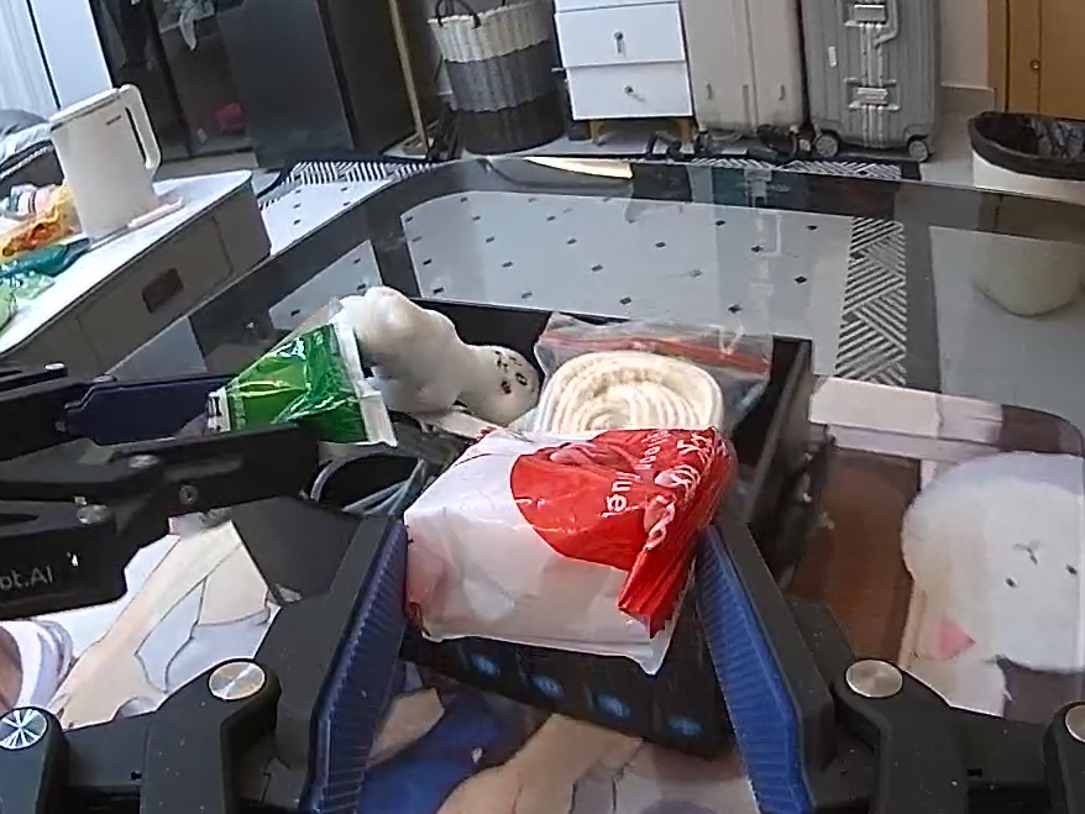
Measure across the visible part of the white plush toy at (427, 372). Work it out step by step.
True span: about 3.5 cm
Edges: (406, 415), (453, 323)
Span in the image = sqrt((453 - 406)^2 + (415 - 323)^2) = 103 px
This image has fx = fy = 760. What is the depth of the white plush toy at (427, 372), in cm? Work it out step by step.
Depth = focal length * true span / span in the image = 760 * 3.5 / 103 = 25.8 cm
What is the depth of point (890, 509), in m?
0.270
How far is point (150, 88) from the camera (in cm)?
268.4
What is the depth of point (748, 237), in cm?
51.5
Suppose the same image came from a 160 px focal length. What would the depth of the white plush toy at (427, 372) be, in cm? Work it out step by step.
Depth = focal length * true span / span in the image = 160 * 3.5 / 103 = 5.4 cm
